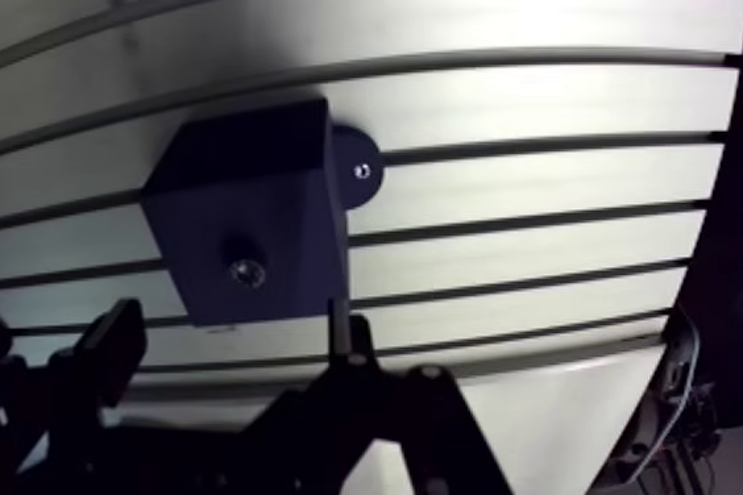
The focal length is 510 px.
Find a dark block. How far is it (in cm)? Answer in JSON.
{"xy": [243, 209], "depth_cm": 19.1}
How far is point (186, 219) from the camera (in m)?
0.19
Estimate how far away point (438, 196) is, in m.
0.27
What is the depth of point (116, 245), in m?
0.29
